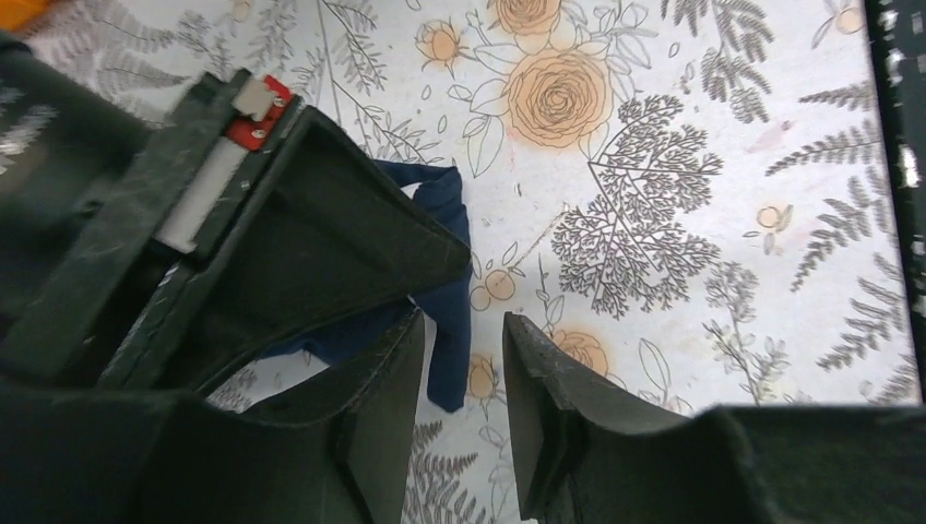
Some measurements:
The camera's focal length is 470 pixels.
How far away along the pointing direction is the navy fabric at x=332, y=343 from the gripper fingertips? 0.021 meters
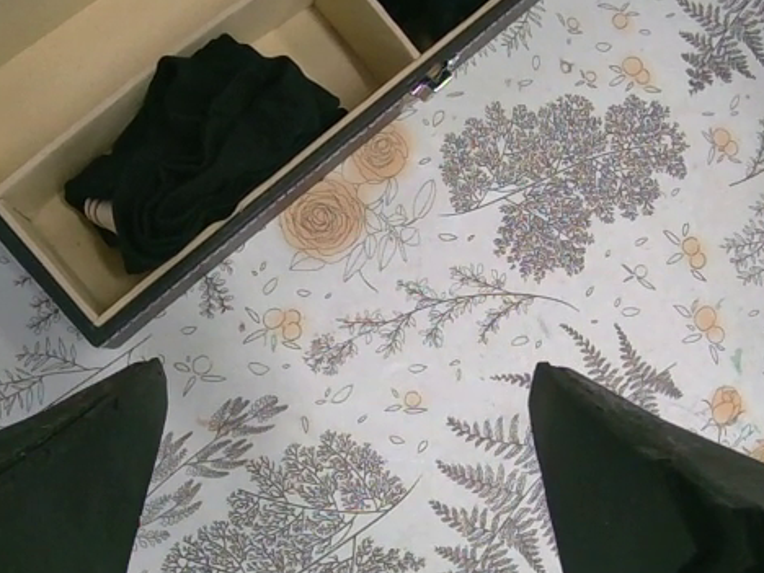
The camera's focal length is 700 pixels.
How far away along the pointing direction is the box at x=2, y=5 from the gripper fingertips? 0.168 meters
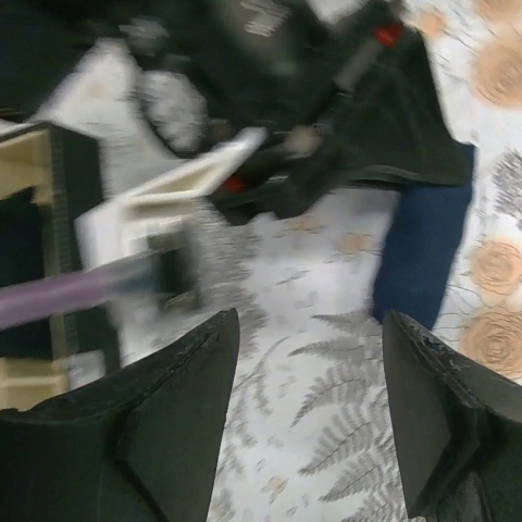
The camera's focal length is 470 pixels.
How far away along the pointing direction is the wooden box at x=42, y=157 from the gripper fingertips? 0.169 meters
